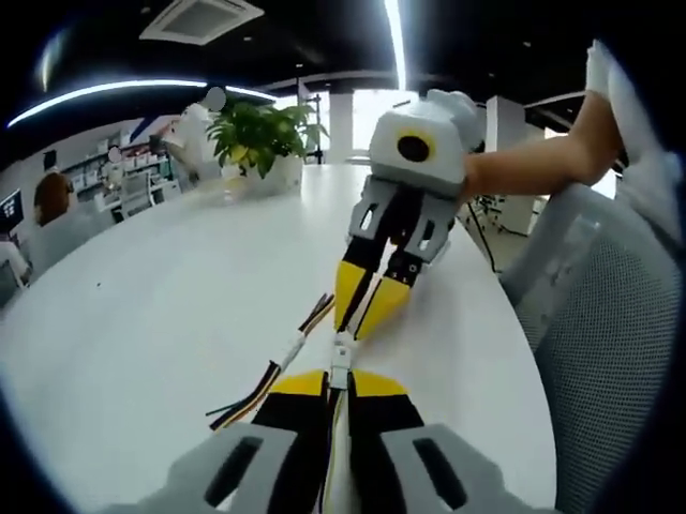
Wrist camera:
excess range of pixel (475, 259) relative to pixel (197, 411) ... 19.3 cm
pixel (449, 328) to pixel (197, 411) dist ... 21.4 cm
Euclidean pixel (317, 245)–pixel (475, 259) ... 24.2 cm
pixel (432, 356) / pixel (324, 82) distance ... 659.7 cm
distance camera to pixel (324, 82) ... 449.6 cm
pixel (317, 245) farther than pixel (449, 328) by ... 14.9 cm
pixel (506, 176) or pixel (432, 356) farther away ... Pixel (506, 176)
